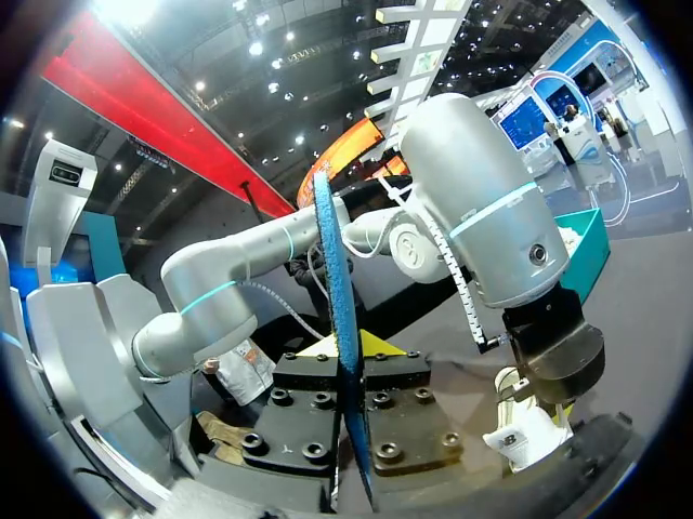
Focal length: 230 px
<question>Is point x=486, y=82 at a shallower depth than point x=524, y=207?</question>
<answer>Nope</answer>
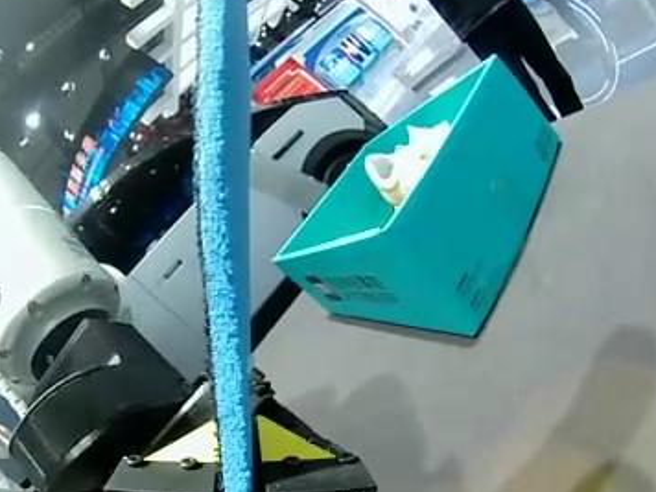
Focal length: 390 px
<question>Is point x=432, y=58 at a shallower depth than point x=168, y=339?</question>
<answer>Nope</answer>
